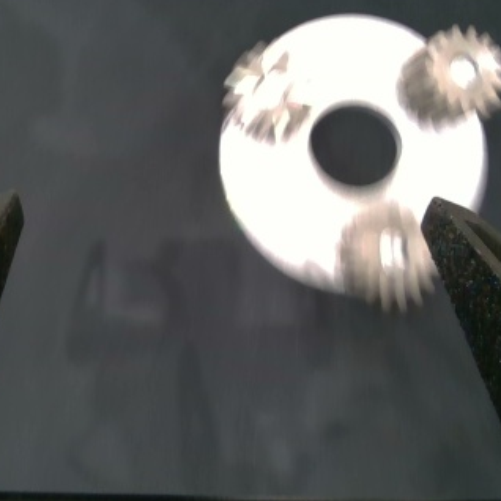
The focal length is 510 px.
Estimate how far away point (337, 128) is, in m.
0.268
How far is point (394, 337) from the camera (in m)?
0.269
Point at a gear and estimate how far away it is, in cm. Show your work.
Pixel: (452, 84)
Endpoints: (455, 25), (455, 118)
Apparent size = 118 − 25 = 93 px
Real size ≈ 4.4 cm
Distance = focal length × real size / apparent size = 510 × 4.4 / 93 = 24.1 cm
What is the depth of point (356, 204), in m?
0.261
